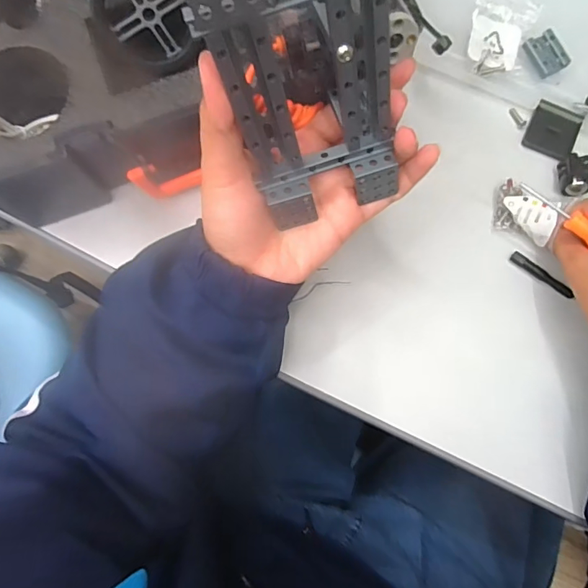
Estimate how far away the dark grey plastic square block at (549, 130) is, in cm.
36.1
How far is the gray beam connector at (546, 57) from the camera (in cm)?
36.5
